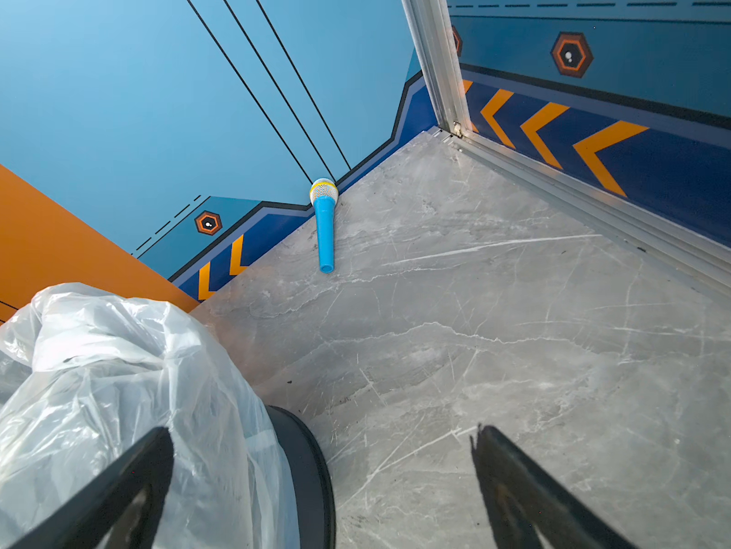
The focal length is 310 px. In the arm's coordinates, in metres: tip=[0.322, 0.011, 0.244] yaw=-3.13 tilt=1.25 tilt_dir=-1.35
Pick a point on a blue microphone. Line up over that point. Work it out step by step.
Blue microphone: pixel (324, 228)
Going straight down, the gripper lands at: (472, 511)
Error right in the image ≈ -0.114 m
Error up in the image ≈ 0.350 m
Image right, in the arm's axes = (cos(yaw), sin(yaw)) = (cos(-3.13), sin(-3.13)) = (-1.000, -0.012)
Image up, in the arm's axes = (-sin(yaw), cos(yaw)) = (0.012, -1.000)
Move = error right · image right + error up · image up = -0.114 · (-1.000, -0.012) + 0.350 · (0.012, -1.000) = (0.118, -0.349) m
New position = tip + move = (0.322, 0.011) + (0.118, -0.349) = (0.440, -0.338) m
Length of the move = √(0.118² + (-0.349)²) = 0.368 m
Lined up before moving (within 0.02 m)? 0.368 ≥ 0.02, so no
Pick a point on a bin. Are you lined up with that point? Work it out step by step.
Bin: pixel (107, 381)
Going straight down, the gripper lands at: (472, 511)
Error right in the image ≈ -0.094 m
Error up in the image ≈ 0.030 m
Image right, in the arm's axes = (cos(yaw), sin(yaw)) = (cos(-3.13), sin(-3.13)) = (-1.000, -0.012)
Image up, in the arm's axes = (-sin(yaw), cos(yaw)) = (0.012, -1.000)
Move = error right · image right + error up · image up = -0.094 · (-1.000, -0.012) + 0.030 · (0.012, -1.000) = (0.094, -0.029) m
New position = tip + move = (0.322, 0.011) + (0.094, -0.029) = (0.416, -0.018) m
Length of the move = √(0.094² + (-0.029)²) = 0.098 m
Lined up (within 0.02 m)? 0.098 ≥ 0.02, so no
